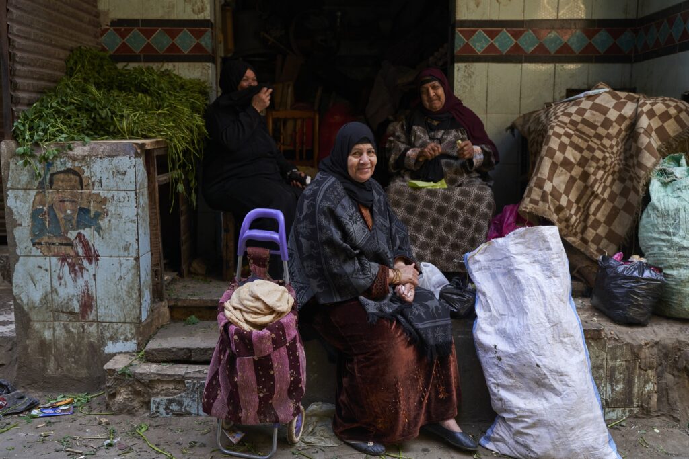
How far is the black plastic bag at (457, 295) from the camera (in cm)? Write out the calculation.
Opposite edges: (457, 277), (457, 318)
True size: about 24.3 cm
Size in the image = 318 - 277 = 41 px
Focal length: about 660 px
Distance = focal length * true size / size in the image = 660 * 24.3 / 41 = 391.2 cm
